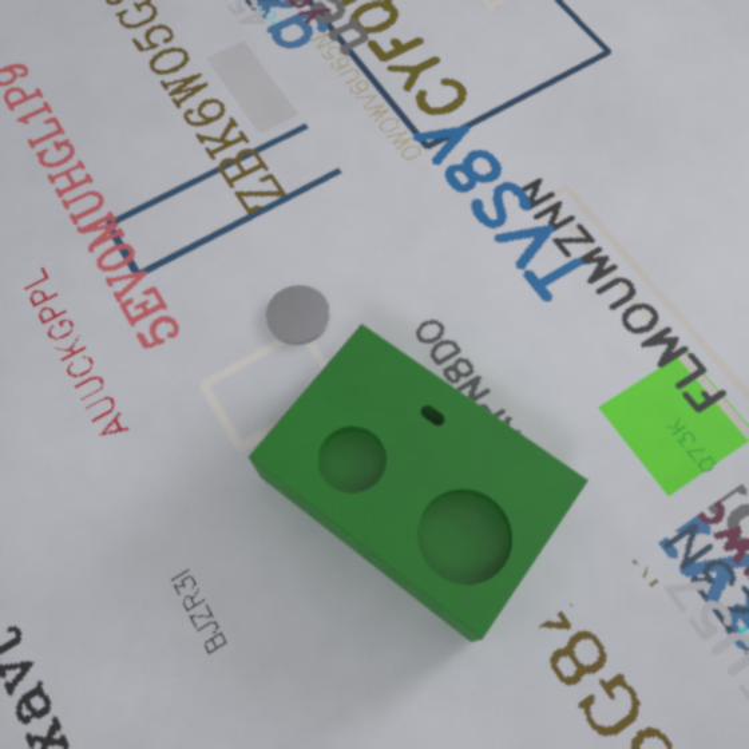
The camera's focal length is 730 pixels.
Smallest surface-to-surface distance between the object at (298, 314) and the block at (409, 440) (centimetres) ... 1.6
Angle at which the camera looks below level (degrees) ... 68
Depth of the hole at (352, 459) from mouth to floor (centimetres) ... 0.6
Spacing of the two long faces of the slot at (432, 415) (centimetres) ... 0.4
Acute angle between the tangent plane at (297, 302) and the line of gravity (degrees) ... 90
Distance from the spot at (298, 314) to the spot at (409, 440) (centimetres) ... 7.0
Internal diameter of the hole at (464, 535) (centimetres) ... 2.7
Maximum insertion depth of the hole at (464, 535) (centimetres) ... 0.6
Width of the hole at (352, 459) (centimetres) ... 2.0
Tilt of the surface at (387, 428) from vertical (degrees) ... 90
